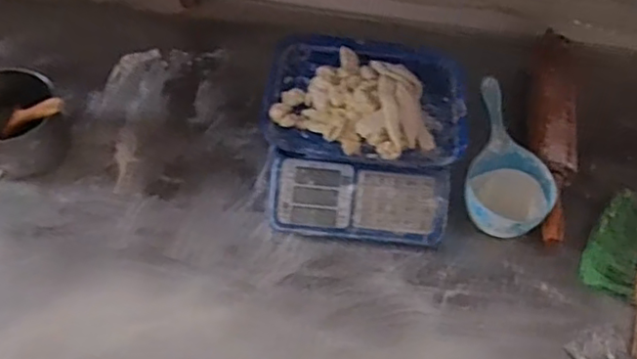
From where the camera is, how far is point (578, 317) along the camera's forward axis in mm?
809

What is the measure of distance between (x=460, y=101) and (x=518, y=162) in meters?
0.130

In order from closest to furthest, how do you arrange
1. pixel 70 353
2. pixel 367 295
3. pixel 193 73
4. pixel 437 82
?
pixel 70 353 → pixel 367 295 → pixel 437 82 → pixel 193 73

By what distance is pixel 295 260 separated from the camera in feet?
2.794

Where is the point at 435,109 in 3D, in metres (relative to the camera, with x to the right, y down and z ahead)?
(0.181, -0.107, 0.934)

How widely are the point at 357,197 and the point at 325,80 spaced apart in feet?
0.590

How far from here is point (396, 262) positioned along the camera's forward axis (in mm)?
849

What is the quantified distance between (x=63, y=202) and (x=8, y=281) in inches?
5.22

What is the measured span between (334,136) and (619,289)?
0.460 m

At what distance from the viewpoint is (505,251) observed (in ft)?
2.859

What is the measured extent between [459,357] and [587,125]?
1.648ft

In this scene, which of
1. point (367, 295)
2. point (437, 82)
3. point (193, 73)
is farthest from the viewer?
point (193, 73)

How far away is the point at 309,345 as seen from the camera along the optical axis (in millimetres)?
776

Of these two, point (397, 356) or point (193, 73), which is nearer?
point (397, 356)

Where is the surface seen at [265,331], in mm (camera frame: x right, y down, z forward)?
(-69, 200, 781)

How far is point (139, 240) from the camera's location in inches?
33.92

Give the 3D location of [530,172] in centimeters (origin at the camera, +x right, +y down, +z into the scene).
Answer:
(31.1, -0.9, 87.1)

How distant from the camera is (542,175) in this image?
86.7cm

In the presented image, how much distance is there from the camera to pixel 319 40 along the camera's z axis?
97.4 centimetres

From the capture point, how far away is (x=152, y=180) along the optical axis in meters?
0.926

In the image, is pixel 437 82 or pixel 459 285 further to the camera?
pixel 437 82

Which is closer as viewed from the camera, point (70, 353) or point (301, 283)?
point (70, 353)

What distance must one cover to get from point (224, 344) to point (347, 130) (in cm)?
33.7
